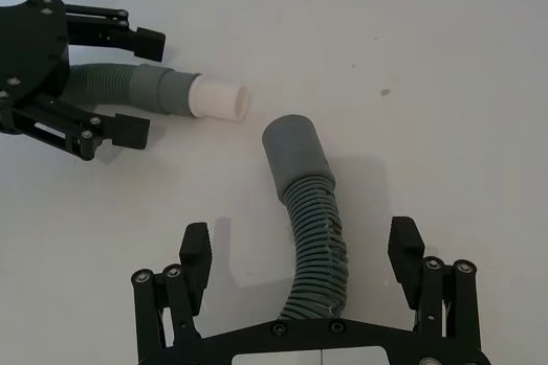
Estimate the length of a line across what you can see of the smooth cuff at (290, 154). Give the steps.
Physical span ≈ 2.5 cm
Edge pixels: (268, 163), (320, 144)
Span in the image = √((320 − 268)² + (163 − 144)²) = 55 px
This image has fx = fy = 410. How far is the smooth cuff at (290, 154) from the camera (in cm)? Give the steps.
Distance from the camera = focal length × physical span ÷ span in the image = 410 × 2.5 ÷ 55 = 18.6 cm
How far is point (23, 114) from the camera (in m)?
0.19
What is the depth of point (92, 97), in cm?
23.2
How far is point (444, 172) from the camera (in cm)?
19.5
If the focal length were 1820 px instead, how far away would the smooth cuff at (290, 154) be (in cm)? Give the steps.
Distance from the camera = focal length × physical span ÷ span in the image = 1820 × 2.5 ÷ 55 = 82.7 cm
